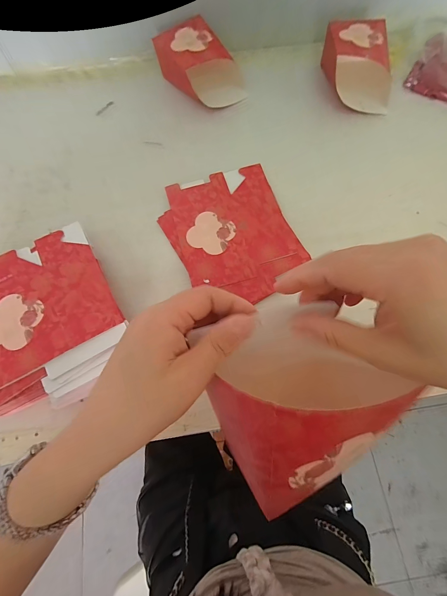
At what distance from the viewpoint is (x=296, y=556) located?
0.316m

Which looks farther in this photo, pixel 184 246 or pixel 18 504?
pixel 184 246

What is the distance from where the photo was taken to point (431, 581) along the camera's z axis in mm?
844

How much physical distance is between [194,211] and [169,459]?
474 mm

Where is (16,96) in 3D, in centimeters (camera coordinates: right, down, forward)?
(-39.6, -38.5, 55.0)

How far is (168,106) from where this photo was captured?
0.535 meters

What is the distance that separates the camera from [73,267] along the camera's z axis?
1.202 feet

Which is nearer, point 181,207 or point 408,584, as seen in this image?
point 181,207

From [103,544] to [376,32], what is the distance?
4.713ft

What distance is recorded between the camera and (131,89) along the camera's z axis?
0.550 meters

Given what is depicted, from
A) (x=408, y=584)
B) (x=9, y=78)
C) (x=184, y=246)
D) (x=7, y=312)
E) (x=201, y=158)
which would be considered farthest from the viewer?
(x=408, y=584)

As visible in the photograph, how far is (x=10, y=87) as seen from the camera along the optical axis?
1.822ft

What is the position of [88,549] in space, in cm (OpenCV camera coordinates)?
(-41.7, 77.8, 88.7)

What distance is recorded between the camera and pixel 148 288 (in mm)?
411

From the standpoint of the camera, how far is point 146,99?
54.1 cm

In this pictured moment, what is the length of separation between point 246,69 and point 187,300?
620 mm

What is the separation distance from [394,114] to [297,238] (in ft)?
1.081

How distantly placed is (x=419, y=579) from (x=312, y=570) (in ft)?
2.997

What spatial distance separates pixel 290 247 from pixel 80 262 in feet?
0.943

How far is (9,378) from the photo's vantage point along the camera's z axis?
1.041ft

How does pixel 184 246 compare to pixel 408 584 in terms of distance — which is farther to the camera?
pixel 408 584

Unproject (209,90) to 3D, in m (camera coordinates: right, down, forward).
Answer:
(-0.024, -0.358, 0.495)

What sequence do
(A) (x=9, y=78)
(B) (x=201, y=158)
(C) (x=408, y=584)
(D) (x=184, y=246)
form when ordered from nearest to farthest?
(D) (x=184, y=246) → (B) (x=201, y=158) → (A) (x=9, y=78) → (C) (x=408, y=584)
